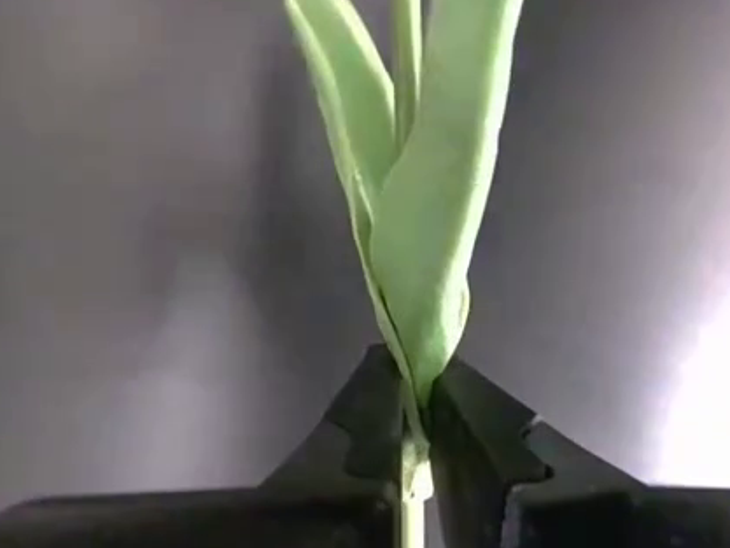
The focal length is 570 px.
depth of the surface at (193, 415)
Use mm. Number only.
198
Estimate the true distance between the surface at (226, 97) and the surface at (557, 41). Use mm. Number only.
122
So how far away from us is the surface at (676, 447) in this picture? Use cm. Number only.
23.9
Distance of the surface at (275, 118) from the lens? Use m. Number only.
0.193
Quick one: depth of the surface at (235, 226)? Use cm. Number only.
19.4
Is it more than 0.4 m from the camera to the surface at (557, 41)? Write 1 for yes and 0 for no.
0
